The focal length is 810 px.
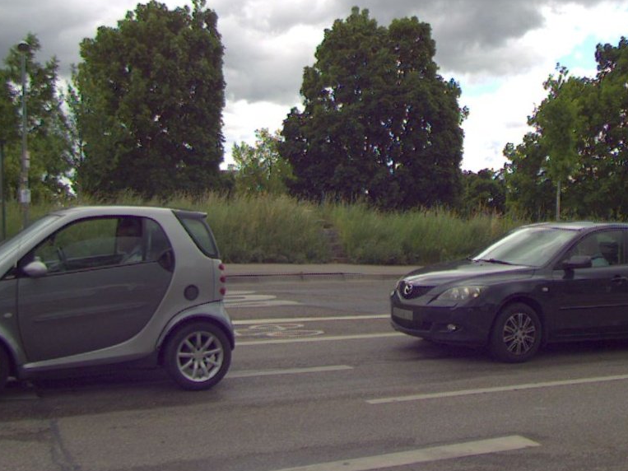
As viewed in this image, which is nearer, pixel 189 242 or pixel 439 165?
pixel 189 242

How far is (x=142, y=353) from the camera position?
274 inches

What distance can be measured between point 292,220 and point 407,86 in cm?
1080

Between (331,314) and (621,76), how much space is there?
86.8 feet

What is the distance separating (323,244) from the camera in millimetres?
21133

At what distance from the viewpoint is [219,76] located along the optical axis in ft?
106

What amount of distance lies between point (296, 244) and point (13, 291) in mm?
14365

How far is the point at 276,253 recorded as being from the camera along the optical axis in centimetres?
2011

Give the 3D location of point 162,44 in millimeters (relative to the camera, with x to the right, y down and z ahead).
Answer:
(-5775, -7007, 30899)

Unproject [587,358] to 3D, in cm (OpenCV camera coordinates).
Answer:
(271, 117, 803)

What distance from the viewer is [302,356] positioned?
25.9 feet

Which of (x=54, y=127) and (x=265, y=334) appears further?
(x=54, y=127)

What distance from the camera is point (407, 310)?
8.79 meters

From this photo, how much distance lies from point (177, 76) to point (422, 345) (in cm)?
2335

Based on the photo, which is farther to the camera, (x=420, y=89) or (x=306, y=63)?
(x=306, y=63)

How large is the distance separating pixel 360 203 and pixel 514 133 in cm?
1239

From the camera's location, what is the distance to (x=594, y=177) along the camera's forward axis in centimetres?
3178

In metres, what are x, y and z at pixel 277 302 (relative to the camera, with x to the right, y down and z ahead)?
(-0.54, 0.95, 12.03)

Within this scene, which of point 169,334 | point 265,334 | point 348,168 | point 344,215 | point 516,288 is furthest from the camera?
point 348,168

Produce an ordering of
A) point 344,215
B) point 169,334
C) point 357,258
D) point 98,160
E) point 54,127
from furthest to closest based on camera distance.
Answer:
1. point 98,160
2. point 54,127
3. point 344,215
4. point 357,258
5. point 169,334

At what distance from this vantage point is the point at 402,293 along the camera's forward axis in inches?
344

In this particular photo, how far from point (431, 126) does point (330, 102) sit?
13.2 feet

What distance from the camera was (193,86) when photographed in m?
31.0
